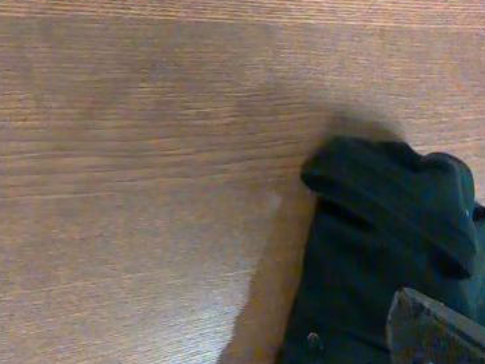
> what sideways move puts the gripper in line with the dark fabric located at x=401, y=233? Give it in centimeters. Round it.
13 right
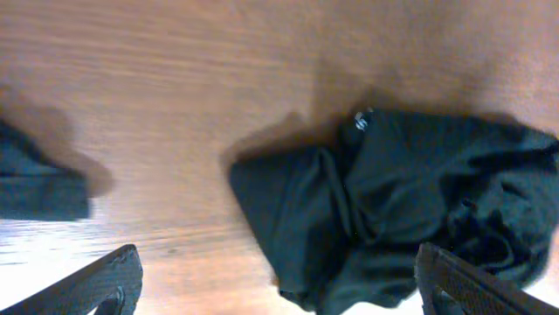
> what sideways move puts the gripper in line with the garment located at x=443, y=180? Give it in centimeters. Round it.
17 right
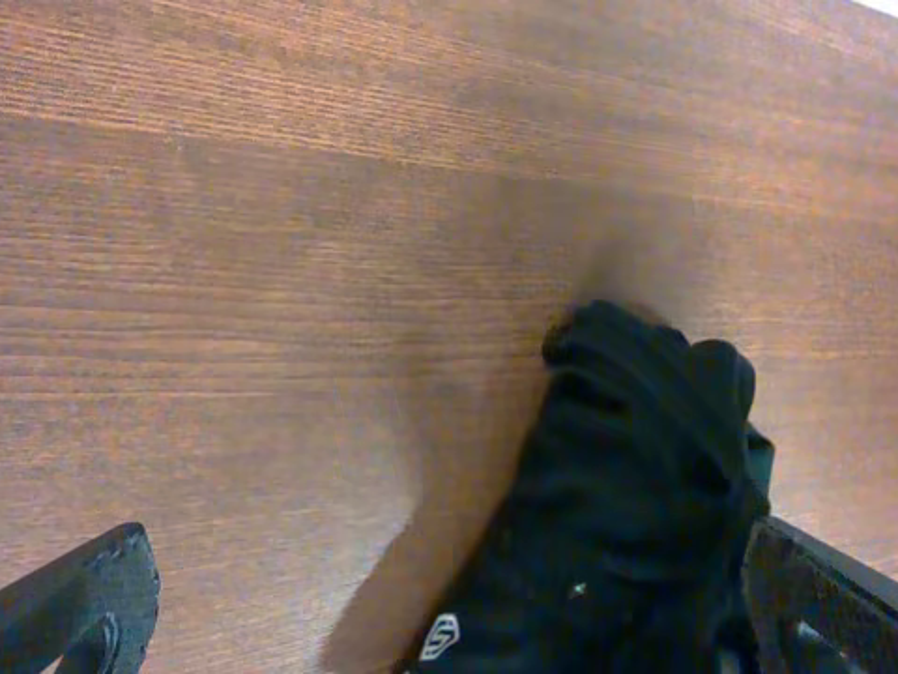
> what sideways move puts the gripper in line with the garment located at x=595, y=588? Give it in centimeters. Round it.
7 right
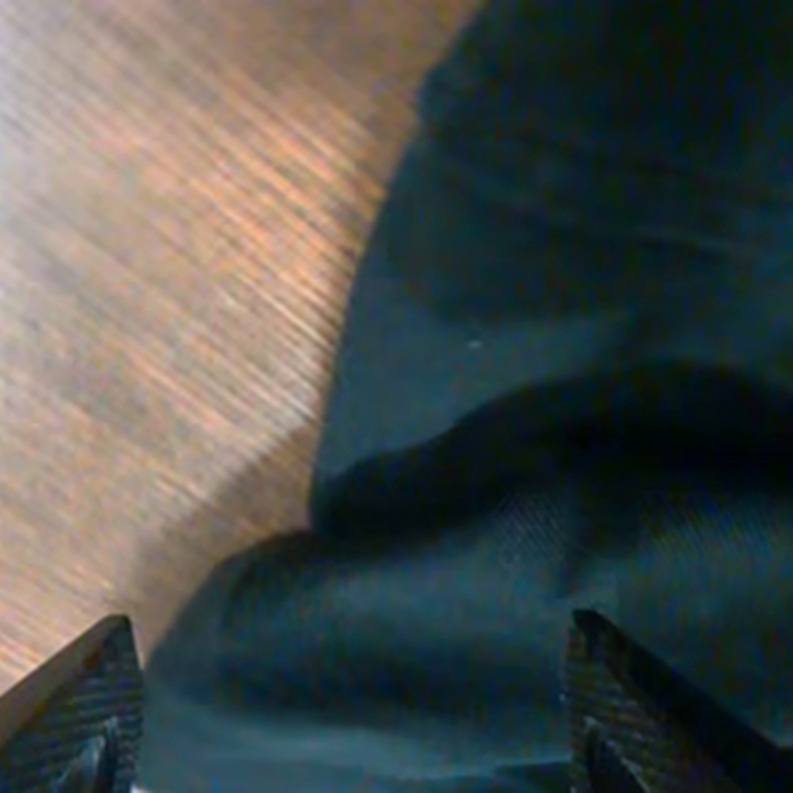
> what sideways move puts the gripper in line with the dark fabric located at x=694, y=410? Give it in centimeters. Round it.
5 right
